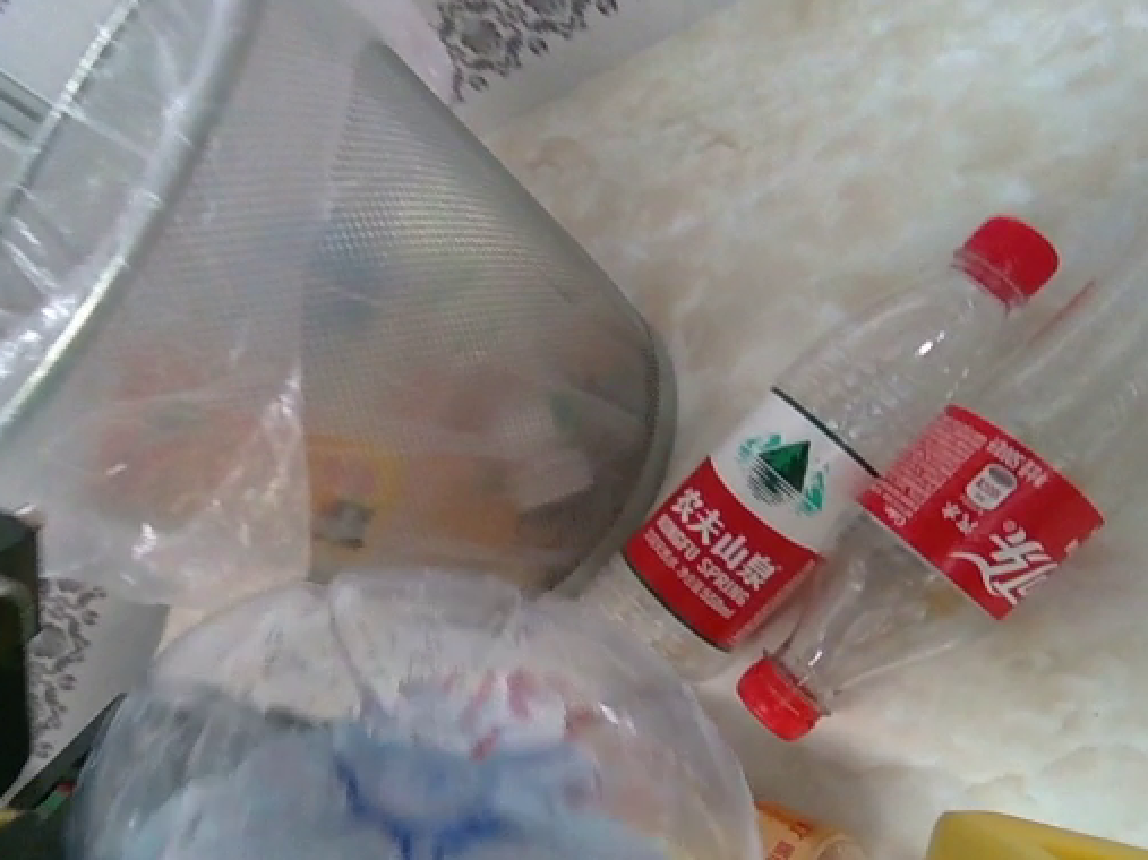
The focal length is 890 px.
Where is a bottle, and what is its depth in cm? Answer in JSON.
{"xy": [1004, 487], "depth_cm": 27.6}
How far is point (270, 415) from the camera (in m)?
0.31
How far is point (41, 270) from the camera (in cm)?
45.7
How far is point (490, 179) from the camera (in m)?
0.37
